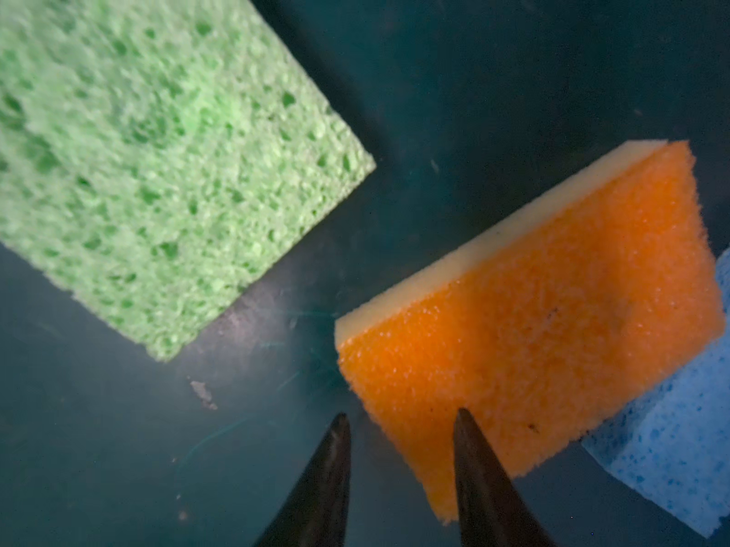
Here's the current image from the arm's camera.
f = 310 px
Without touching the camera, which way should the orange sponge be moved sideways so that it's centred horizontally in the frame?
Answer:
left
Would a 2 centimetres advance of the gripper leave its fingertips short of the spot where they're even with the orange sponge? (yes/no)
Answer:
no
